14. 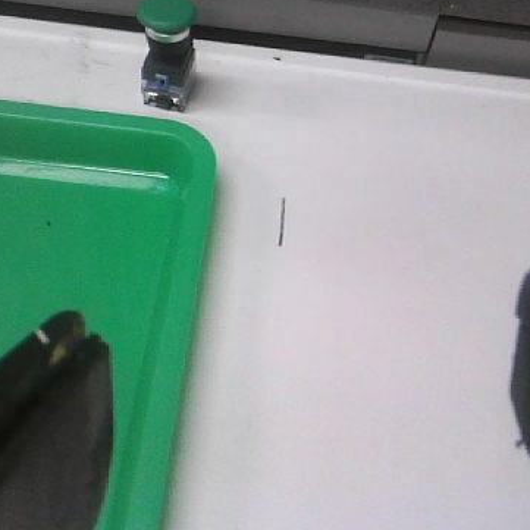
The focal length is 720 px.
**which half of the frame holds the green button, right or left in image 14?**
left

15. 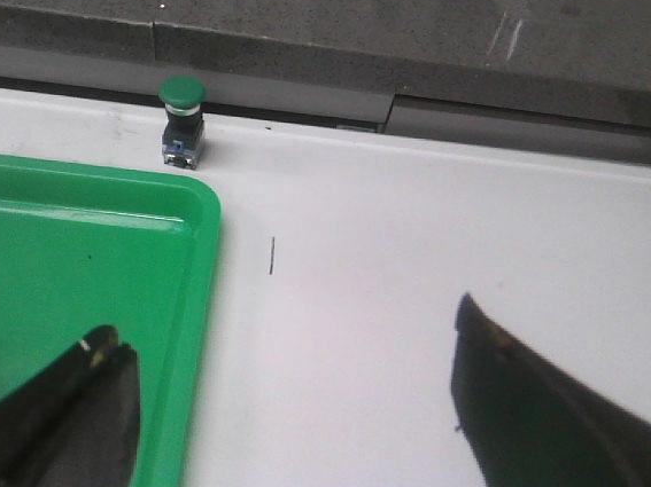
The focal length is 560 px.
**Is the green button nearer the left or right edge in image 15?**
left

